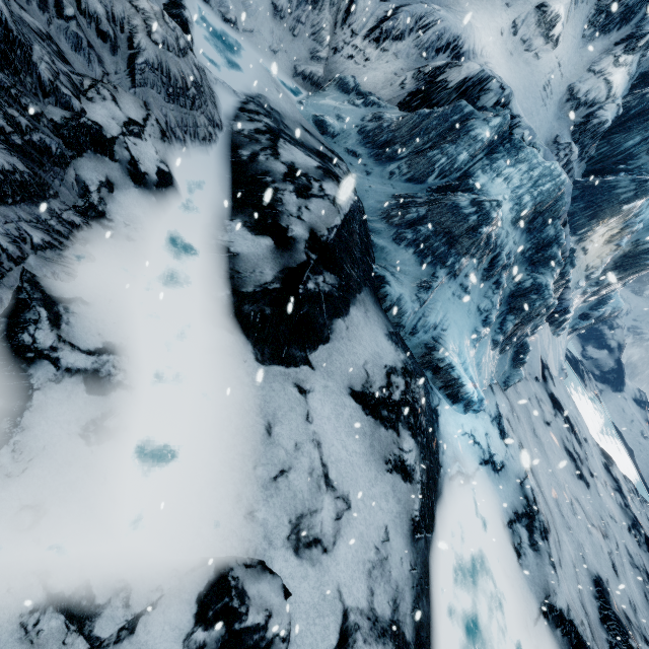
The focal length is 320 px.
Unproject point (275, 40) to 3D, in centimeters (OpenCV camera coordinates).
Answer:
(-166, -957, 1092)

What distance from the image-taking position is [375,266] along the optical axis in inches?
345

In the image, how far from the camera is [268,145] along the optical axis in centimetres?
728

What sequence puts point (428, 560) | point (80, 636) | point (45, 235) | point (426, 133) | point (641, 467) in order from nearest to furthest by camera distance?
point (80, 636), point (45, 235), point (428, 560), point (426, 133), point (641, 467)

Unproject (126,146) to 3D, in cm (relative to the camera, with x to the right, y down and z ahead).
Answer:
(-293, -263, 480)

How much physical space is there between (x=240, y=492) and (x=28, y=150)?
4671 millimetres

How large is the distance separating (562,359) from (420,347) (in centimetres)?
2090

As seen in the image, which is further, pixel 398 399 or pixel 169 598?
pixel 398 399

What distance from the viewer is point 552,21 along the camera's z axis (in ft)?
57.0

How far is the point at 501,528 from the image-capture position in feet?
28.6

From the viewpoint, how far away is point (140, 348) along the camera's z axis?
13.8 ft

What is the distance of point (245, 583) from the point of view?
3.66 meters

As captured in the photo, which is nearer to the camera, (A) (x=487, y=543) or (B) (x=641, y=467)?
(A) (x=487, y=543)

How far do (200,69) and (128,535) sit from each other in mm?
8769

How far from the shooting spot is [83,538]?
313 centimetres

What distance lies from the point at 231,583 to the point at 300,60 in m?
14.6

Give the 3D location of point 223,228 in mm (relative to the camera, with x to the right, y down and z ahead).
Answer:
(-1847, -1755, 5941)

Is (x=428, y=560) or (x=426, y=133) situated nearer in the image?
(x=428, y=560)

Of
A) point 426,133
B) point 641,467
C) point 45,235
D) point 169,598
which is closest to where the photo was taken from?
point 169,598

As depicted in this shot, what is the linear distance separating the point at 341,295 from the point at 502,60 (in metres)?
18.2

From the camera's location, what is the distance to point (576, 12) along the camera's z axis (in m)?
18.2

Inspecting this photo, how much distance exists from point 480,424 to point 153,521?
371 inches

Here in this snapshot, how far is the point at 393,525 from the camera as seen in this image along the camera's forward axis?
539 centimetres
